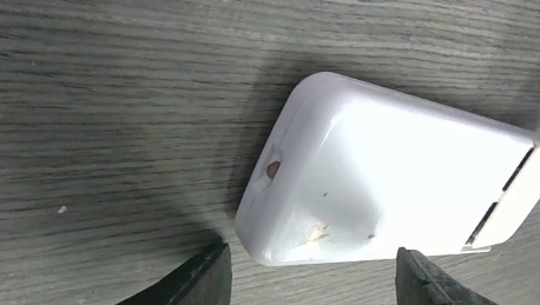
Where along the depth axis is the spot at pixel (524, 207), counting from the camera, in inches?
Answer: Around 7.8 inches
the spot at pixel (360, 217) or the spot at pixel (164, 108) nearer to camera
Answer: The spot at pixel (164, 108)
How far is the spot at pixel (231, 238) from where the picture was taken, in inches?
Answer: Around 5.9 inches
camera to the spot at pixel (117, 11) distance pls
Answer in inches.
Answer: Around 3.9 inches
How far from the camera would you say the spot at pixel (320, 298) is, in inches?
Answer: Around 7.6 inches
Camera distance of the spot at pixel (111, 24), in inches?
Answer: Around 4.0 inches
